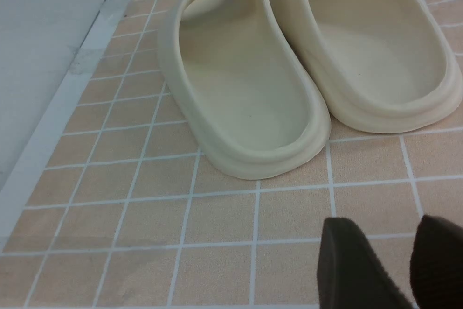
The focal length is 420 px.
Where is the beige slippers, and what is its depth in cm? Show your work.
Location: (315, 66)
Opposite edges: (174, 98), (429, 13)
Span in the image = √((429 − 174)² + (98 − 13)²) = 269 px
True span ≈ 19.1 cm
Depth = focal length × true span / span in the image = 420 × 19.1 / 269 = 29.8 cm
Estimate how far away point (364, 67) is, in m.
0.310
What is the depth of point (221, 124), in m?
0.295
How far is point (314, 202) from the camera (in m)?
0.252
